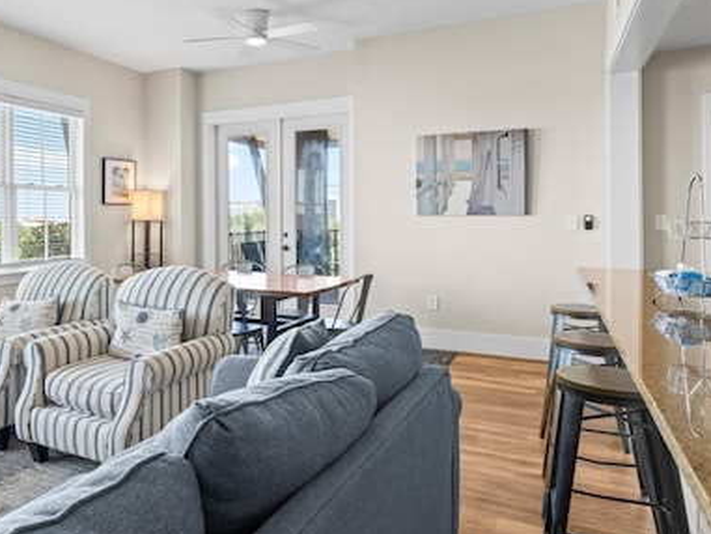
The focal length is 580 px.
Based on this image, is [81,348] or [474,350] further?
[474,350]

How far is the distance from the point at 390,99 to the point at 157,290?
3.06m

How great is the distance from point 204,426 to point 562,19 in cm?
472

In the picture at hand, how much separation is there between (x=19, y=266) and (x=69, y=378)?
262 cm

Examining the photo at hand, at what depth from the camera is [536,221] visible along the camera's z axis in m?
4.91

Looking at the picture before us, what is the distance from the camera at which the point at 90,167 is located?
17.3 feet

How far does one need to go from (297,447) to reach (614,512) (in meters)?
2.02

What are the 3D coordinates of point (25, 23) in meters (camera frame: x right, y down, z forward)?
(-2.71, -2.00, 4.30)

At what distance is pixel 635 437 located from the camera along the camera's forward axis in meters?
2.31

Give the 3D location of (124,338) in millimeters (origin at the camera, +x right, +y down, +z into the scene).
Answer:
(-1208, 373, 2904)

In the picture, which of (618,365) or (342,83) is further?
(342,83)

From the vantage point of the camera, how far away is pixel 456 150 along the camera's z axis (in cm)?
503

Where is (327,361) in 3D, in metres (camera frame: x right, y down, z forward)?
(-0.07, 0.22, 1.42)

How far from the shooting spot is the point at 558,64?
4.72 m

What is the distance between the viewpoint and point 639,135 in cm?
444

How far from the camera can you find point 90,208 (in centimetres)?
530

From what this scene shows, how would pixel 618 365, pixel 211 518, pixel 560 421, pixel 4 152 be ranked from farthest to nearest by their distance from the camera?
pixel 4 152, pixel 618 365, pixel 560 421, pixel 211 518

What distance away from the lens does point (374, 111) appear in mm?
5281

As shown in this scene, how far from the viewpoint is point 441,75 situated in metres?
5.03

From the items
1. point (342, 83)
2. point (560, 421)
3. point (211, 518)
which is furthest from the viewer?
point (342, 83)

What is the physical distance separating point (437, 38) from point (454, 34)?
0.46ft

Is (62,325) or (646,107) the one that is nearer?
(62,325)

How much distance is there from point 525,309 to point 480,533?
9.44 feet
